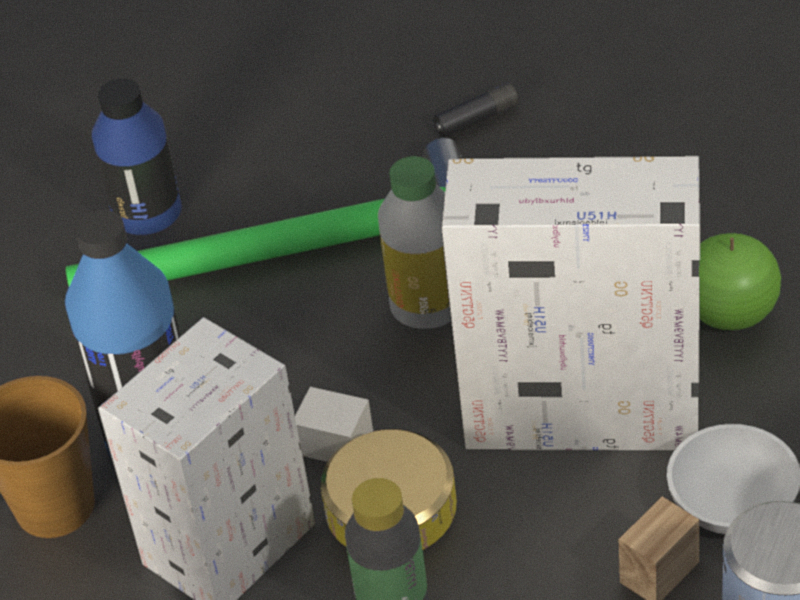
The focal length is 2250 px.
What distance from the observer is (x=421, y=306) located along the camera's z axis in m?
1.551

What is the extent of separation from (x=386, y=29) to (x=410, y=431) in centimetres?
45.2

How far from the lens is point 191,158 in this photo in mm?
1712

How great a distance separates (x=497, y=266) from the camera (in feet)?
4.461

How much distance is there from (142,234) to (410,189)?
26.2cm

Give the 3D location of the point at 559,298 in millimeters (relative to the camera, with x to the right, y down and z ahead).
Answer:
(98, -1, 1376)

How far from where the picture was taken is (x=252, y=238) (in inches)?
63.40

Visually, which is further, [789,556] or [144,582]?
[144,582]

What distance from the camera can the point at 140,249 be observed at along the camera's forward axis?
164.8 cm

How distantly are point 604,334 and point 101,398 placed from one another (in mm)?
328

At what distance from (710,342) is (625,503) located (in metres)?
0.151

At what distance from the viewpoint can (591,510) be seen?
4.735 feet

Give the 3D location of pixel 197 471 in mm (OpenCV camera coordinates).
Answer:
(-119, 101, 1320)

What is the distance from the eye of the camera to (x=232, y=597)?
4.638ft

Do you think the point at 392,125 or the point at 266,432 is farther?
the point at 392,125

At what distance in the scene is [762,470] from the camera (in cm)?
144.4

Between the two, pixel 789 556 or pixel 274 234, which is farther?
pixel 274 234
